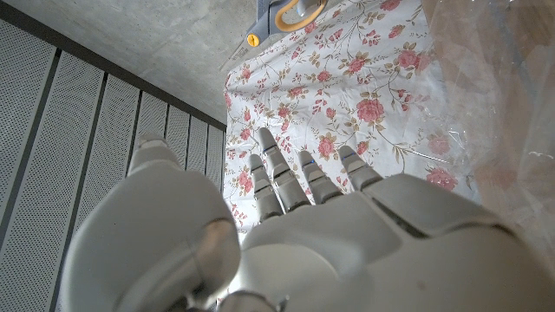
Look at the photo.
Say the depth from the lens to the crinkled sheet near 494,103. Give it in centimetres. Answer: about 33.7 cm
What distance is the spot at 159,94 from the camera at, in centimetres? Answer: about 144.5 cm
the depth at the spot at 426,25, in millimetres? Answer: about 630 mm
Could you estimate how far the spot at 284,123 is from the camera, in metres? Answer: about 0.809 m
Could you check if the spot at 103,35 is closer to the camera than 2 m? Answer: yes
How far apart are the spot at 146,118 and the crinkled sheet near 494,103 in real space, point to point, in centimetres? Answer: about 162.1 cm
